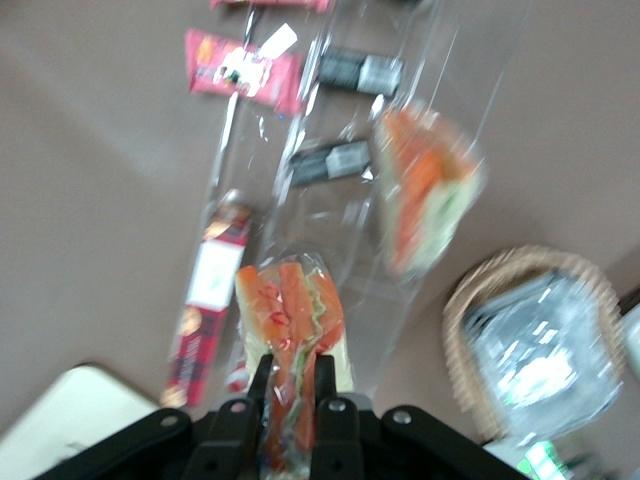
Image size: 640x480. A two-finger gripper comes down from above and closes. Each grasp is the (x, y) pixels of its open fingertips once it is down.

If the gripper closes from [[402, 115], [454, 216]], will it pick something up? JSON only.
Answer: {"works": false, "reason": "slips"}

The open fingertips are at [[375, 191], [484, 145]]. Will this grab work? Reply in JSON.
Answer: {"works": true}

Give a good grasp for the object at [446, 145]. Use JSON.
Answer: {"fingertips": [[378, 188], [480, 145]]}

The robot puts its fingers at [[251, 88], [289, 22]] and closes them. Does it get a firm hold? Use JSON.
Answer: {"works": false, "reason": "finger_hits_object"}

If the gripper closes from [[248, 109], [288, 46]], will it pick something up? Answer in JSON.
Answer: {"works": true}

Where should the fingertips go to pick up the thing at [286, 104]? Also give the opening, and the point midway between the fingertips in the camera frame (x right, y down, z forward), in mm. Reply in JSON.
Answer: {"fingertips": [[243, 106], [253, 41]], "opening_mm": 69, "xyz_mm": [-84, -182, 421]}

